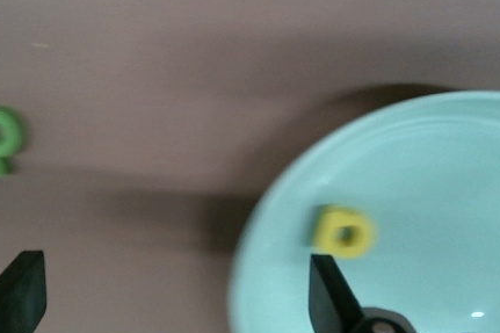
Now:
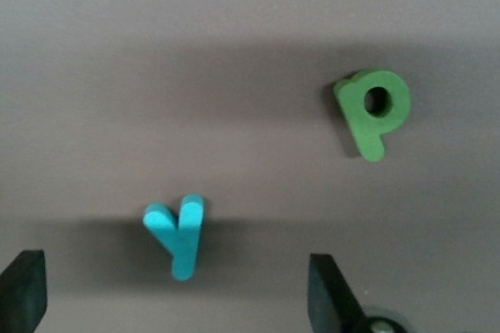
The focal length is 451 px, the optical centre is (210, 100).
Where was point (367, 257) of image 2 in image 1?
[13, 250]
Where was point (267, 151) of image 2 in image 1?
out of view
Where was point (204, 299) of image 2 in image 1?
out of view
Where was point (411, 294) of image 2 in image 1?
[52, 282]
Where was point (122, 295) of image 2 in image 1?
out of view
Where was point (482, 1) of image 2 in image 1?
[76, 61]
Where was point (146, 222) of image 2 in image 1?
out of view
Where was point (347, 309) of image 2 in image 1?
on the gripper
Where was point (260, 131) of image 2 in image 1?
out of view
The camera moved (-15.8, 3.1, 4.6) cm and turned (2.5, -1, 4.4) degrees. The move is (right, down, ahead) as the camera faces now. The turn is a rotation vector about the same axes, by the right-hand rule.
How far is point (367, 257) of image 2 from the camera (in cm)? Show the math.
Same point in image 1: (13, 250)
Lens distortion: small
With the camera's turn undone = (13, 250) rotated by (-2.5, 1, -4.4) degrees = (32, 286)
Parallax in x = 32 − 367 = -335 px
Pixels from centre = 32 − 210 = -178 px
Depth = (focal length × move right − pixels from centre × move ahead) / parallax = (451 × (-15.8) − (-178) × 4.6) / (-335) = (-7125.8 − (-818.8)) / (-335) = -6307 / (-335) = 18.8 cm
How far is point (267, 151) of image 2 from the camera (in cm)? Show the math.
Same point in image 1: out of view, so can't triangulate
Depth ≈ 17.6 cm
